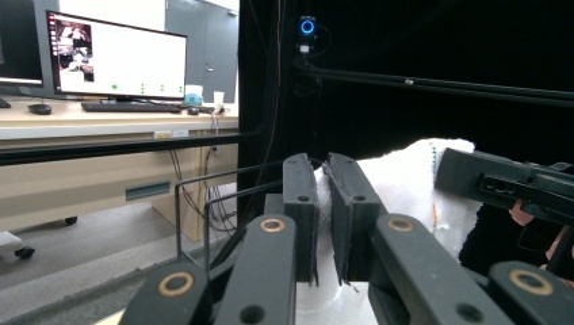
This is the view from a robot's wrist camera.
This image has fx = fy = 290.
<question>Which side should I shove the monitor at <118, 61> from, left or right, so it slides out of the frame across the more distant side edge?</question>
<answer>left</answer>
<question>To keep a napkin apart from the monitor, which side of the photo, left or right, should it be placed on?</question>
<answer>right</answer>
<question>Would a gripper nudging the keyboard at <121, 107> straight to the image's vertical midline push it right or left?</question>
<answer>right</answer>
